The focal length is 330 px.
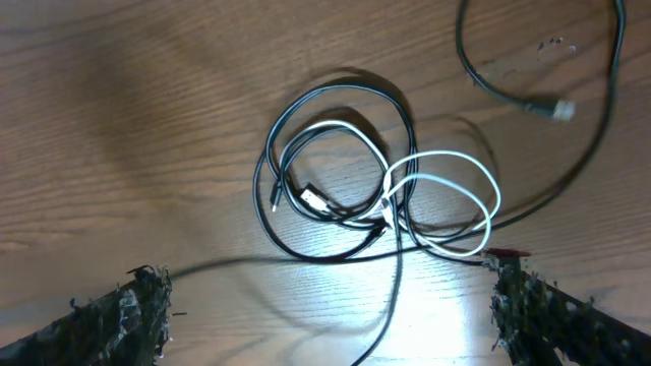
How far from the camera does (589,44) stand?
0.26 m

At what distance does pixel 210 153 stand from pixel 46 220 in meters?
0.25

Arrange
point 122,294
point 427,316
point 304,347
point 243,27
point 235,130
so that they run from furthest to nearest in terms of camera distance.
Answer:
point 304,347 > point 427,316 > point 235,130 > point 243,27 > point 122,294

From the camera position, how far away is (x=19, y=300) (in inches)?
17.95

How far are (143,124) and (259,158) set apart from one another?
0.13 meters

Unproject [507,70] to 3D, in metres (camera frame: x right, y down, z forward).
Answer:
(0.154, -0.092, 0.273)

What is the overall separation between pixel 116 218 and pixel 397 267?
1.072ft

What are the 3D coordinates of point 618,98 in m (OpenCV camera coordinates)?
(0.240, -0.068, 0.264)

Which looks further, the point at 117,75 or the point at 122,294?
the point at 117,75

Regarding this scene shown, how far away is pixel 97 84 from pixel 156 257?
20.2cm

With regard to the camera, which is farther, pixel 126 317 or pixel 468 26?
pixel 468 26

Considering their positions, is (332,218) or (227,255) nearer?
(332,218)

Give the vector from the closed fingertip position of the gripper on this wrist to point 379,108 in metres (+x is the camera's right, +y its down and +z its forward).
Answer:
(0.052, -0.101, 0.204)

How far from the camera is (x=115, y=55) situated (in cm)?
32.8

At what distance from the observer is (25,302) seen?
45.5 centimetres

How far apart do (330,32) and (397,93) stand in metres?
0.08

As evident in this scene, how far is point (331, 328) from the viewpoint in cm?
37.9

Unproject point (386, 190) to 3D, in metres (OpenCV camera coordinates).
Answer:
(0.061, 0.009, 0.317)

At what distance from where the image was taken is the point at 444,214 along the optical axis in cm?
31.7

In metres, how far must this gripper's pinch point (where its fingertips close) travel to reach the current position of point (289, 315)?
0.32

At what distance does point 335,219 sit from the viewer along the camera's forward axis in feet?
1.10

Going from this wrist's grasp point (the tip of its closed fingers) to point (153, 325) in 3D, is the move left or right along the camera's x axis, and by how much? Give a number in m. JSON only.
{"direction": "left", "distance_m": 0.046}

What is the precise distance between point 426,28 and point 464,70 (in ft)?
0.15

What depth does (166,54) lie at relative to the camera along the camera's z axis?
0.32 m

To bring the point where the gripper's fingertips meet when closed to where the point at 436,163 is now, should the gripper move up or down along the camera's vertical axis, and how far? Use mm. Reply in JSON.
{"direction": "up", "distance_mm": 52}

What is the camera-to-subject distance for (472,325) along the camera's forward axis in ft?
1.14

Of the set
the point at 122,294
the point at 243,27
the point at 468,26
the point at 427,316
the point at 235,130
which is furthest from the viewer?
the point at 427,316
